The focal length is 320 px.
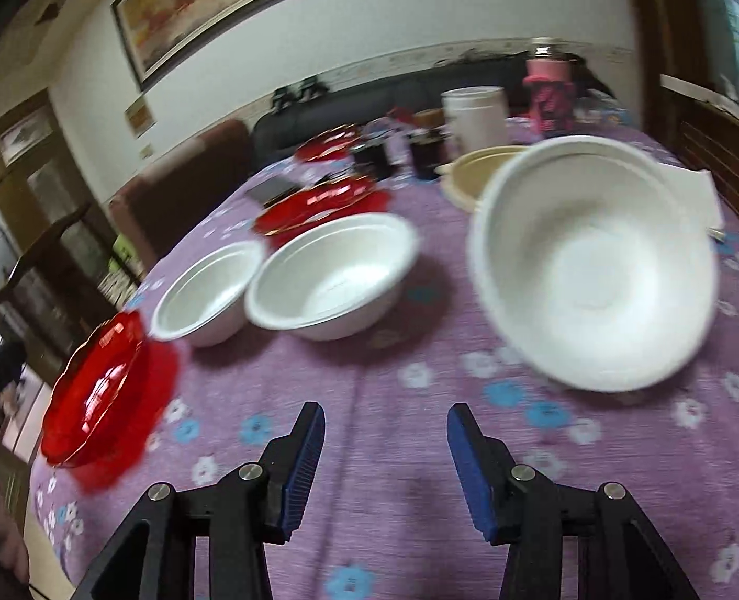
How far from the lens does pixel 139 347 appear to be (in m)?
0.234

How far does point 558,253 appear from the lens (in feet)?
0.598

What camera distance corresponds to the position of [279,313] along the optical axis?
0.235 metres

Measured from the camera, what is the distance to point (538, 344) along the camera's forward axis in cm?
15.0

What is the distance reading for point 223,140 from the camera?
152.9 centimetres

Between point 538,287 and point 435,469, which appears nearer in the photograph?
point 435,469

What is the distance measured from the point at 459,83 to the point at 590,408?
4.854ft

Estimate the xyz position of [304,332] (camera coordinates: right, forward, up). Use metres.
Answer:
(-0.042, 0.205, -0.021)

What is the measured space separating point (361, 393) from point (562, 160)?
19.6cm

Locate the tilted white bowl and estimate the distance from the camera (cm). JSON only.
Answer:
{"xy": [593, 269], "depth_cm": 17.1}

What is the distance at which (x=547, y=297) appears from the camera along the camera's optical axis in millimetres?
175

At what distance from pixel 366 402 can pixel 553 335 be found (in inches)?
4.66

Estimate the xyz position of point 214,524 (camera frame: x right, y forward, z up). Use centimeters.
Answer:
(-3.6, 5.2, -4.9)

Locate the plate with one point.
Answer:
[101,384]

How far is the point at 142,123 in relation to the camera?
5.777 ft

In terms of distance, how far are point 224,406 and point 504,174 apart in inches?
9.74

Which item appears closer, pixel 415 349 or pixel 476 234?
pixel 476 234

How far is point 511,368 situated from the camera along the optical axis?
6.85 inches
